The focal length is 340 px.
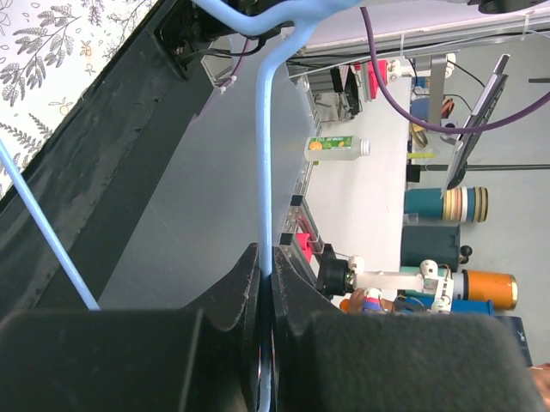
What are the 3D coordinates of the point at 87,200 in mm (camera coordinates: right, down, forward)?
(-171, -8, 316)

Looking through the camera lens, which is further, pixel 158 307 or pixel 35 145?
pixel 158 307

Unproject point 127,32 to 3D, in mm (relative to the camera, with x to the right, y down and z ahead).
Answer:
(-149, -187, 353)

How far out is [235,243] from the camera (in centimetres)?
58.2

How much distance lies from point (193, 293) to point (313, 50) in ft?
1.904

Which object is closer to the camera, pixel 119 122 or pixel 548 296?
pixel 119 122

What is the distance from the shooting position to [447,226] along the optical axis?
7.517ft

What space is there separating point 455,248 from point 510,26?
1.796m

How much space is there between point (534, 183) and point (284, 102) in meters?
2.487

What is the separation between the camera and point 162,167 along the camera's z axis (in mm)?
409

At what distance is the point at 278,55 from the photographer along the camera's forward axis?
4.07 inches

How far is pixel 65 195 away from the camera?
0.975 feet

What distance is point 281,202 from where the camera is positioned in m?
0.759

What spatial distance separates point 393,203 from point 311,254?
1.670 metres

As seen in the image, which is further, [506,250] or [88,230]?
[506,250]

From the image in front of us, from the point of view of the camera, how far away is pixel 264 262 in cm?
11.4

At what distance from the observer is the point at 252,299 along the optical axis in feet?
0.299

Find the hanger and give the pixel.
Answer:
[263, 172]
